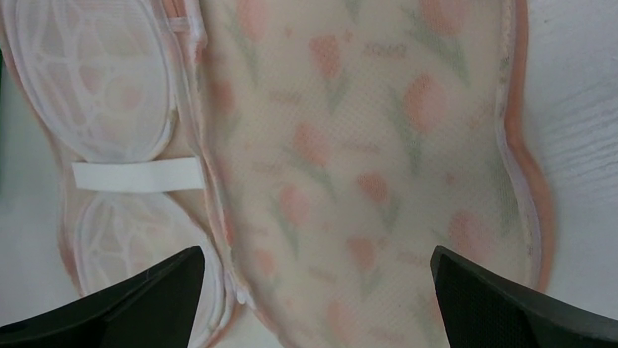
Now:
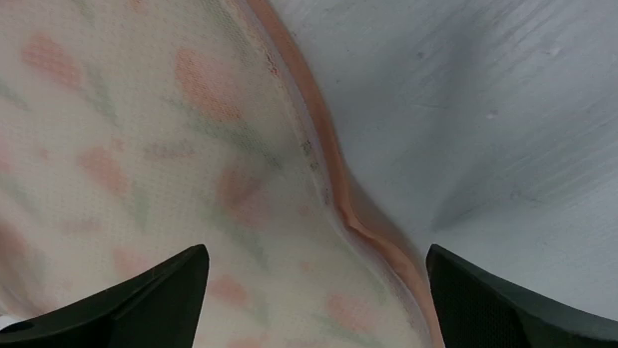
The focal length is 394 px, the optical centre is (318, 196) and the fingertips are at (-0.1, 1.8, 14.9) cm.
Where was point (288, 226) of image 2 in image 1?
[453, 136]
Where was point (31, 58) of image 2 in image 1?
out of view
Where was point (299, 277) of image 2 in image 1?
[439, 189]
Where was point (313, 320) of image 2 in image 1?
[434, 235]
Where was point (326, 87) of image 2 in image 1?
[534, 25]
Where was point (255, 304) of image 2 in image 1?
[389, 206]
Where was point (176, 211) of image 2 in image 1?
[365, 102]
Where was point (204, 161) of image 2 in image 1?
[408, 64]
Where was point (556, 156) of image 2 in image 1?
out of view
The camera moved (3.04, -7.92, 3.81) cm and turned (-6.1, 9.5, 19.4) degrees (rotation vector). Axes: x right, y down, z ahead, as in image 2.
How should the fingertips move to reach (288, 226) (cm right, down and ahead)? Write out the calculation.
In image 1: (453, 136)
Lens distortion: small
Without the rotation = (453, 136) rotated by (6.1, -9.5, -19.4) degrees = (353, 65)
Disparity in y = 65 - 226 = -161 px
Pixels from centre = 65 - 196 = -131 px
Depth = (focal length * move down - pixels from centre * move ahead) / disparity = (394 * (-7.92) - (-131) * 3.81) / (-161) = (-3120.48 - (-499.11)) / (-161) = -2621.37 / (-161) = 16.3 cm
Right of the camera = (x - centre x) * depth / focal length = (288 - 318) * 16.3 / 394 = -1.2 cm
Down from the camera = (y - centre y) * depth / focal length = (226 - 196) * 16.3 / 394 = 1.2 cm
Offset = (right, down, depth) - fingertips = (-1.2, 1.2, 16.3) - (-0.1, 1.8, 14.9) = (-1.1, -0.6, 1.4) cm
Between the fingers? maybe
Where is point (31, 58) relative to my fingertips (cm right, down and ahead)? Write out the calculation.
In image 1: out of view, so can't triangulate
Depth: about 14.1 cm
Right of the camera = (x - centre x) * depth / focal length = (31 - 318) * 14.1 / 394 = -10.3 cm
Down from the camera = (y - centre y) * depth / focal length = (58 - 196) * 14.1 / 394 = -4.9 cm
Offset = (right, down, depth) - fingertips = (-10.3, -4.9, 14.1) - (-0.1, 1.8, 14.9) = (-10.2, -6.7, -0.8) cm
Between the fingers? no
